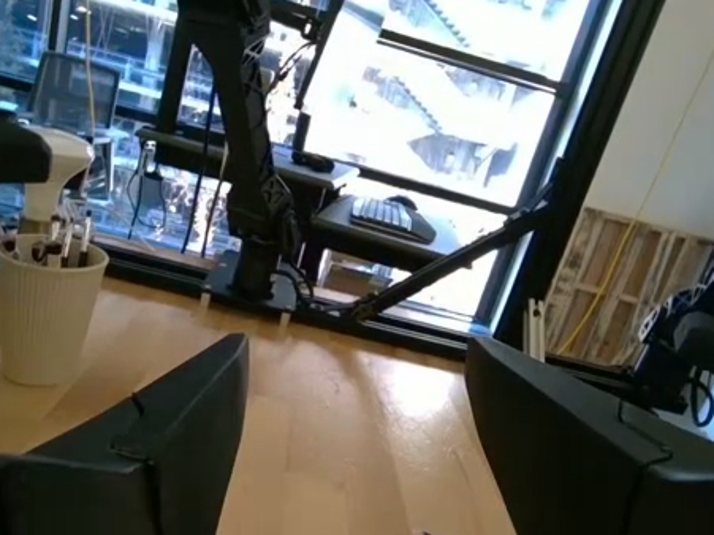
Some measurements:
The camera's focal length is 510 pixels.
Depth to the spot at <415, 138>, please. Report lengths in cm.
That's 331.7 cm.
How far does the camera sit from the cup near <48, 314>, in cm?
The camera is 37.2 cm from the cup near <48, 314>.
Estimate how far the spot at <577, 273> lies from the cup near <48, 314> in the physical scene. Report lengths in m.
Somewhere around 3.486 m.
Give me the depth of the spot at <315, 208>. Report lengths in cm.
Close to 111.2 cm.
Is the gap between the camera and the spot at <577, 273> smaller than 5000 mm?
yes
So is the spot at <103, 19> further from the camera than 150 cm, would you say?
yes
